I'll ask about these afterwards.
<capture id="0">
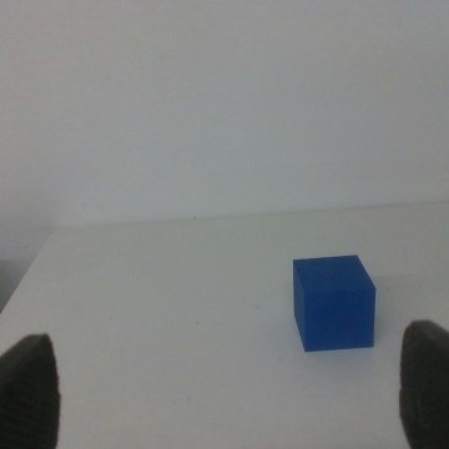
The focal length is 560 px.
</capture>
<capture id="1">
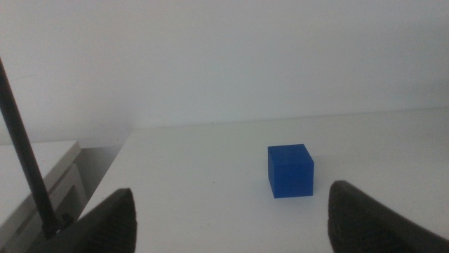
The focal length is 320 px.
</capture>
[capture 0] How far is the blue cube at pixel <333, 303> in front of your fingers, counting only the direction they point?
258 mm.
